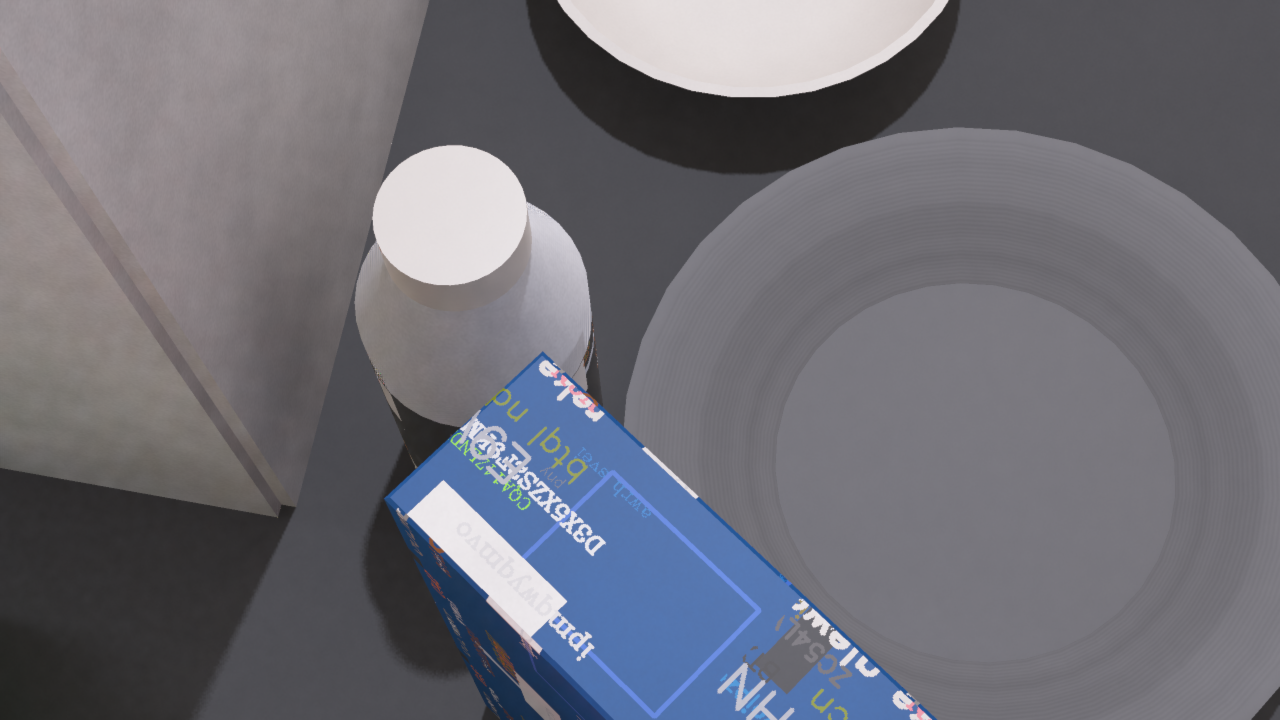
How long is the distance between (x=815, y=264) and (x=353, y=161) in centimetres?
12.2

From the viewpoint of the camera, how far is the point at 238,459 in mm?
452

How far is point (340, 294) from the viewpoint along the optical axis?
1.657 feet

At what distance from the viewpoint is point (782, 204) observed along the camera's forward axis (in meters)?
0.505

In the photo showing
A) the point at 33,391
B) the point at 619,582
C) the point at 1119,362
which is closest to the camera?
the point at 619,582

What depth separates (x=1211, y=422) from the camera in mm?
490

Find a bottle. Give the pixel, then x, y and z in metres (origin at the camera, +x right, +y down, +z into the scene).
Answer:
[466, 293], at (-0.034, -0.013, 0.377)

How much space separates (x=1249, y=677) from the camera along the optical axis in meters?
0.458

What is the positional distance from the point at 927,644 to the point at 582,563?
18.6cm

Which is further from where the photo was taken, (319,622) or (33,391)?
(319,622)

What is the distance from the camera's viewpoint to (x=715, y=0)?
1.781 feet

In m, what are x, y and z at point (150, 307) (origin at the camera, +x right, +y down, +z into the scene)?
(-0.094, -0.010, 0.376)

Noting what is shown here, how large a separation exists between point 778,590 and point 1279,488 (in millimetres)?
216

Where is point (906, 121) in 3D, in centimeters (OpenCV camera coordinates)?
(7.3, -6.5, 53.2)

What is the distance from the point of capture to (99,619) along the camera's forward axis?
487mm

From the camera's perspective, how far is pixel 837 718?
30.2 cm

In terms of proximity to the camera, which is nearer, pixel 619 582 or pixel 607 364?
pixel 619 582

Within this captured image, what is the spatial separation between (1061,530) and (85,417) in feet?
0.777
